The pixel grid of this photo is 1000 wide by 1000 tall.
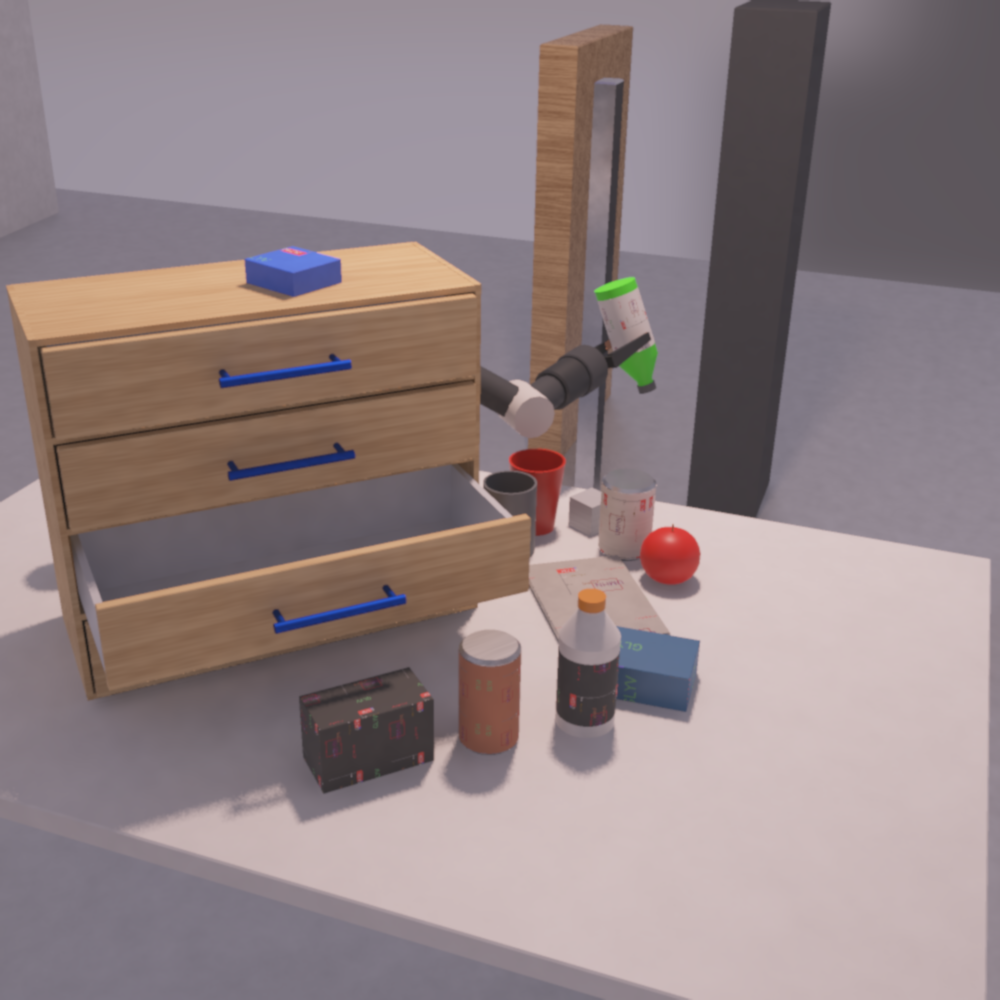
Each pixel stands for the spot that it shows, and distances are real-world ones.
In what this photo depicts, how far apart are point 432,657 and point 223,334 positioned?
465 mm

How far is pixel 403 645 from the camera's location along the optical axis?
149.1 cm

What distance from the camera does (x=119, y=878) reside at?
218.7 cm

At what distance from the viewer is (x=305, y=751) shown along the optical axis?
128.1 centimetres

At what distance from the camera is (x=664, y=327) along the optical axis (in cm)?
497.2

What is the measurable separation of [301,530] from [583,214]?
2.340 metres

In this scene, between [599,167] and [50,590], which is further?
[599,167]

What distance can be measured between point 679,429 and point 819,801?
2.855 meters

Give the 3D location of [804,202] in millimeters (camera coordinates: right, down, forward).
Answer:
(817, -798, 3272)

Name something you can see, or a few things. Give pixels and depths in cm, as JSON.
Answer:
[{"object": "box", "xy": [367, 729], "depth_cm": 123.6}, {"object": "cup", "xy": [546, 480], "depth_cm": 169.9}]

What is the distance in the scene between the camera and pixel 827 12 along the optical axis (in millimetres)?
3027

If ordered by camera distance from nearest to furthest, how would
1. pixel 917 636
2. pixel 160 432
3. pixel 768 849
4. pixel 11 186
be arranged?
pixel 768 849 → pixel 160 432 → pixel 917 636 → pixel 11 186

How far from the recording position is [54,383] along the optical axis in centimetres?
120.4

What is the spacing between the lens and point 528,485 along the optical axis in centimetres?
168.9

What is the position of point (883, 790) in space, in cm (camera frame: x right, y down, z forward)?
(39.8, 30.1, 126.6)

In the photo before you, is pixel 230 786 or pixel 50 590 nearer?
pixel 230 786

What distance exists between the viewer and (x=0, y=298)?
5.167 metres

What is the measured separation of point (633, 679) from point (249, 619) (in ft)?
1.433
